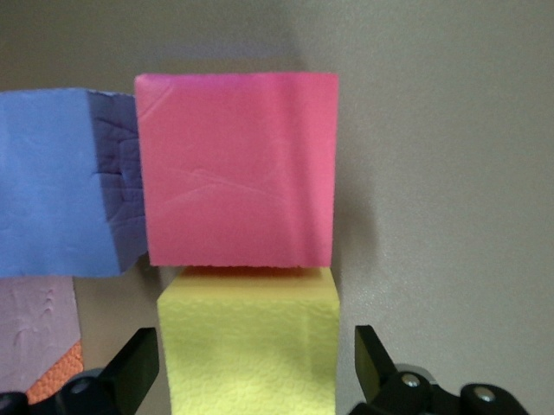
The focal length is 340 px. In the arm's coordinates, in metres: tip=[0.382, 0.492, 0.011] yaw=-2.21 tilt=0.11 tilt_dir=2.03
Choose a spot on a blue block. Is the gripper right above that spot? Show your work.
Blue block: pixel (55, 181)
Spot straight below the gripper: (257, 330)
Error right in the picture ≈ -0.055 m
Error up in the picture ≈ 0.081 m
Picture right, in the arm's axes = (cos(yaw), sin(yaw)) = (cos(-2.21), sin(-2.21)) = (-0.597, -0.803)
Picture up, in the arm's axes = (-sin(yaw), cos(yaw)) = (0.803, -0.597)
Move = error right × picture right + error up × picture up = -0.055 × (-0.597, -0.803) + 0.081 × (0.803, -0.597) = (0.098, -0.004) m
Goal = tip + move = (0.382, 0.492) + (0.098, -0.004) = (0.480, 0.488) m
Length of the move = √(0.098² + (-0.004)²) = 0.098 m
Lined up (within 0.02 m)? 0.098 ≥ 0.02, so no
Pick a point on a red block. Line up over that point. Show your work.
Red block: pixel (238, 169)
Spot straight below the gripper: (257, 330)
Error right in the picture ≈ 0.002 m
Error up in the picture ≈ 0.083 m
Picture right, in the arm's axes = (cos(yaw), sin(yaw)) = (cos(-2.21), sin(-2.21)) = (-0.597, -0.803)
Picture up, in the arm's axes = (-sin(yaw), cos(yaw)) = (0.803, -0.597)
Move = error right × picture right + error up × picture up = 0.002 × (-0.597, -0.803) + 0.083 × (0.803, -0.597) = (0.065, -0.051) m
Goal = tip + move = (0.382, 0.492) + (0.065, -0.051) = (0.447, 0.441) m
Length of the move = √(0.065² + (-0.051)²) = 0.083 m
Lined up before the move (within 0.02 m)? 0.083 ≥ 0.02, so no
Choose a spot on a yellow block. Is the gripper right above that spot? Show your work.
Yellow block: pixel (247, 345)
Spot straight below the gripper: (257, 330)
Error right in the picture ≈ 0.003 m
Error up in the picture ≈ 0.027 m, after correcting for the viewing angle (in raw pixels, the point is below the landing spot)
Picture right, in the arm's axes = (cos(yaw), sin(yaw)) = (cos(-2.21), sin(-2.21)) = (-0.597, -0.803)
Picture up, in the arm's axes = (-sin(yaw), cos(yaw)) = (0.803, -0.597)
Move = error right × picture right + error up × picture up = 0.003 × (-0.597, -0.803) + 0.027 × (0.803, -0.597) = (0.020, -0.019) m
Goal = tip + move = (0.382, 0.492) + (0.020, -0.019) = (0.402, 0.473) m
Length of the move = √(0.020² + (-0.019)²) = 0.028 m
Lined up (within 0.02 m)? 0.028 ≥ 0.02, so no
